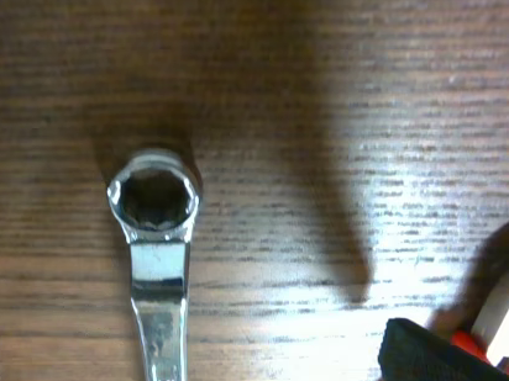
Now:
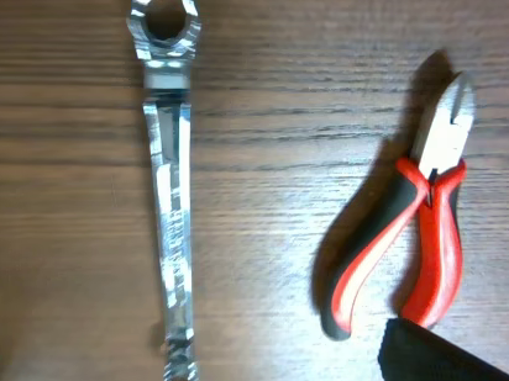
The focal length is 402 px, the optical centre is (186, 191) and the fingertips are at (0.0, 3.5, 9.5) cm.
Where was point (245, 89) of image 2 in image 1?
[258, 260]
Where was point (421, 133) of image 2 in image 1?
[491, 312]
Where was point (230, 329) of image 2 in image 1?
out of view
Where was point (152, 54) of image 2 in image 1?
[142, 240]
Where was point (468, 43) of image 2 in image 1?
out of view
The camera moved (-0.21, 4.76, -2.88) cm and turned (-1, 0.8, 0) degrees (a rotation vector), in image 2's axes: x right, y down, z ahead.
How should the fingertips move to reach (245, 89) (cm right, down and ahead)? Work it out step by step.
In image 1: (258, 260)
Lens distortion: small
Corrected for the turn = (258, 260) rotated by (1, -0.8, 0) degrees = (252, 253)
Parallax in y = 253 - 89 = 164 px
Pixels from centre = 253 - 191 = 62 px
Depth = (focal length * move down - pixels from centre * move ahead) / parallax = (402 * 4.76 - 62 * (-2.88)) / 164 = (1913.52 - (-178.56)) / 164 = 2092.08 / 164 = 12.8 cm
Right of the camera = (x - centre x) * depth / focal length = (245 - 186) * 12.8 / 402 = 1.9 cm
Down from the camera = (y - centre y) * depth / focal length = (89 - 191) * 12.8 / 402 = -3.2 cm
Offset = (right, down, depth) - fingertips = (1.9, -3.2, 12.8) - (0.0, 3.5, 9.5) = (1.9, -6.7, 3.3) cm
Would the fingertips close on that exact spot? no
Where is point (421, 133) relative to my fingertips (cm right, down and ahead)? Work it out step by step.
In image 1: (491, 312)
Lens distortion: small
Corrected for the turn = (491, 312) rotated by (1, -0.8, 0) degrees = (481, 303)
Parallax in y = 303 - 133 = 170 px
Pixels from centre = 303 - 191 = 112 px
Depth = (focal length * move down - pixels from centre * move ahead) / parallax = (402 * 4.76 - 112 * (-2.88)) / 170 = (1913.52 - (-322.56)) / 170 = 2236.08 / 170 = 13.2 cm
Right of the camera = (x - centre x) * depth / focal length = (421 - 186) * 13.2 / 402 = 7.7 cm
Down from the camera = (y - centre y) * depth / focal length = (133 - 191) * 13.2 / 402 = -1.9 cm
Offset = (right, down, depth) - fingertips = (7.7, -1.9, 13.2) - (0.0, 3.5, 9.5) = (7.7, -5.4, 3.7) cm
Would the fingertips close on that exact spot? no
